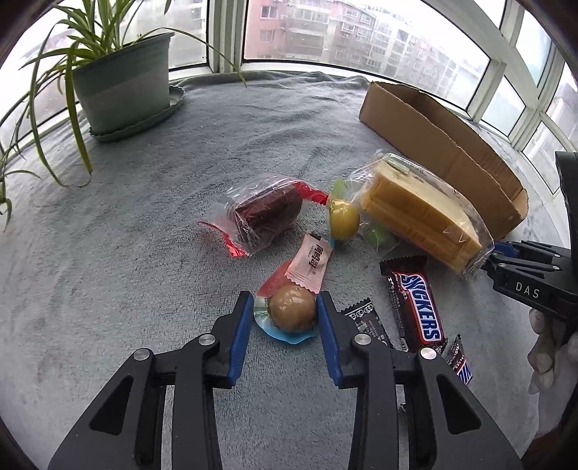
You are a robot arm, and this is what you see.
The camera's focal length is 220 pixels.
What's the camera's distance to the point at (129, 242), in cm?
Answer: 13.3
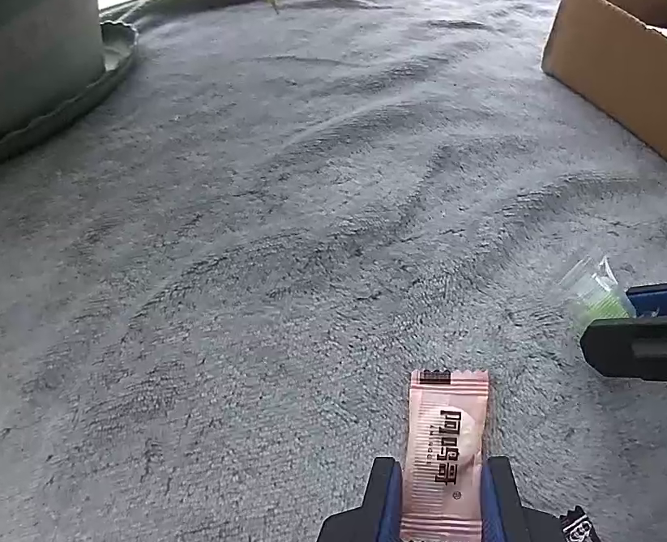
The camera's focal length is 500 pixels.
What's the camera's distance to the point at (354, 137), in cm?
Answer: 21.8
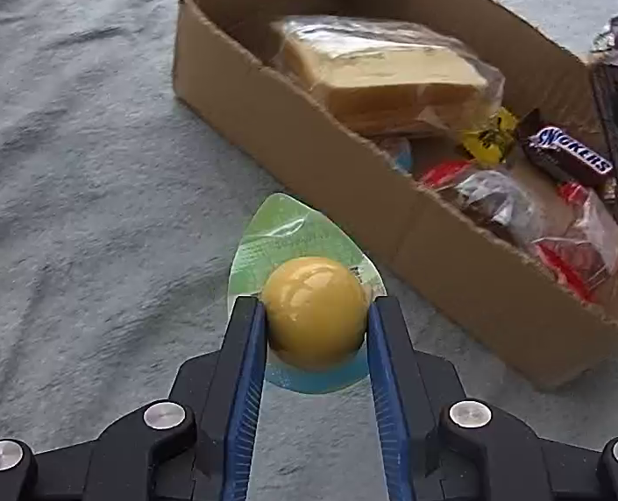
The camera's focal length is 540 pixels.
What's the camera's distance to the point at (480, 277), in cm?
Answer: 20.5
